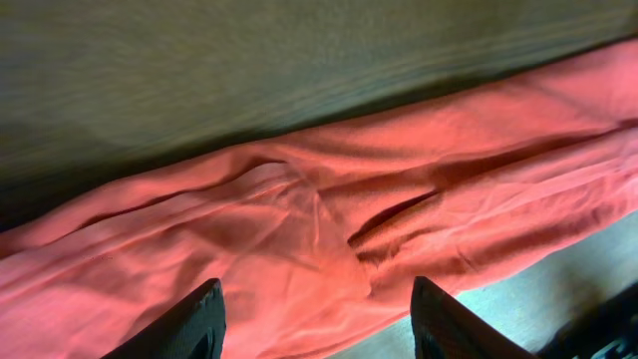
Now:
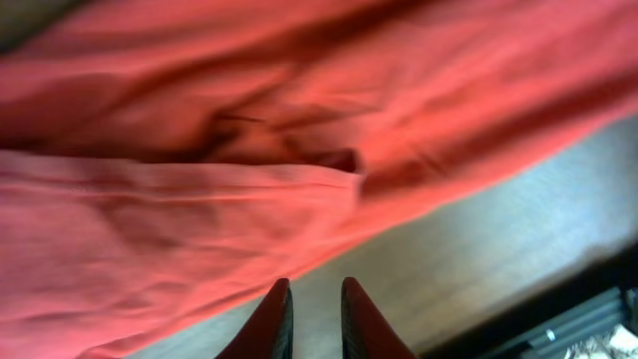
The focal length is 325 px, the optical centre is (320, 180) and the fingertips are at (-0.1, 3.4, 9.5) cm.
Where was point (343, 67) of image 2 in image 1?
[459, 196]
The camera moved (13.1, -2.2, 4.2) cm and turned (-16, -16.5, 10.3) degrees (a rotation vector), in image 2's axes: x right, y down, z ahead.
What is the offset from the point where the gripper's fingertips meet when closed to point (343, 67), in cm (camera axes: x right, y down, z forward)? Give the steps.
Match in image 1: (459, 196)
Lens distortion: small
With the camera's turn undone = (459, 196) rotated by (16, 16.5, -10.3) degrees = (590, 56)
Disparity in x = 590 - 343 = 247 px
Pixels from centre = 590 - 320 = 270 px
Depth = (focal length * move right - pixels from centre * move ahead) / disparity = (325 * 13.1 - 270 * 4.2) / 247 = (4257.5 - 1134) / 247 = 3123.5 / 247 = 12.6 cm
Right of the camera = (x - centre x) * depth / focal length = (343 - 320) * 12.6 / 325 = 0.9 cm
Down from the camera = (y - centre y) * depth / focal length = (67 - 180) * 12.6 / 325 = -4.4 cm
Offset = (right, down, depth) - fingertips = (0.9, -4.4, 12.6) - (-0.1, 3.4, 9.5) = (1.0, -7.8, 3.1) cm
Between the fingers? no
